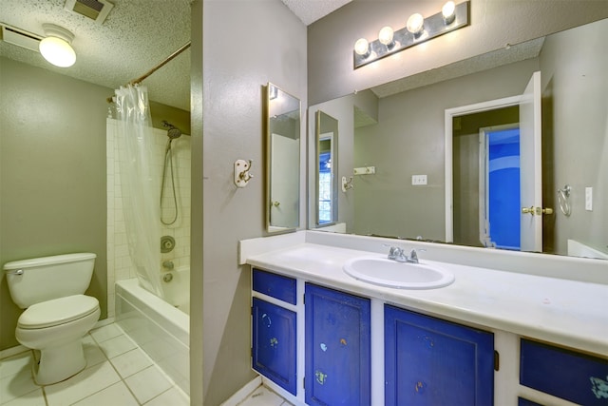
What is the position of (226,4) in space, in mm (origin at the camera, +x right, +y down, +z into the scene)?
(-422, -1082, 1240)

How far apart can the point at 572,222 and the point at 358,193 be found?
1021mm

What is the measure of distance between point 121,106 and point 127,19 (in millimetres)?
703

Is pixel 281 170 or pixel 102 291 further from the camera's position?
pixel 102 291

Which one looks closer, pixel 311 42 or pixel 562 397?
pixel 562 397

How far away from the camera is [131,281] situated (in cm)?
216

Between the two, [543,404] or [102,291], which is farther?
[102,291]

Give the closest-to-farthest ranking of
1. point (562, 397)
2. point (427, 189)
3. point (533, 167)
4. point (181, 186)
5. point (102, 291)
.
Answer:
point (562, 397)
point (533, 167)
point (427, 189)
point (102, 291)
point (181, 186)

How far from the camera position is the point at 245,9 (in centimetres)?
134

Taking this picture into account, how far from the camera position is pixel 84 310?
1.56 m

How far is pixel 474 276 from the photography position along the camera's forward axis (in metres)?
1.03

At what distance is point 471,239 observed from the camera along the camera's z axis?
1217 millimetres

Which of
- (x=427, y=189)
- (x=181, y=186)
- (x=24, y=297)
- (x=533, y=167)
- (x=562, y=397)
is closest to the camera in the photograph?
(x=562, y=397)

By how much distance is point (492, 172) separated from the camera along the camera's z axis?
119 cm

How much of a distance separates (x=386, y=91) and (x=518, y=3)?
26.0 inches

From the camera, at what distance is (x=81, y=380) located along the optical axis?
1488 millimetres

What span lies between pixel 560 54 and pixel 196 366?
2.29m

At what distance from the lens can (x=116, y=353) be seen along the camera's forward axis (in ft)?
5.79

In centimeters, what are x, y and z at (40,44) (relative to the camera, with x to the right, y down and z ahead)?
(-166, -100, 143)

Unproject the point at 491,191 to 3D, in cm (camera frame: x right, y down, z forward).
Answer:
(99, -6, 120)

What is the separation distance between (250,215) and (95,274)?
1859 millimetres

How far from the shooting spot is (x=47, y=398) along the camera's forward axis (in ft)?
4.44

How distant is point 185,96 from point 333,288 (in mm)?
2446
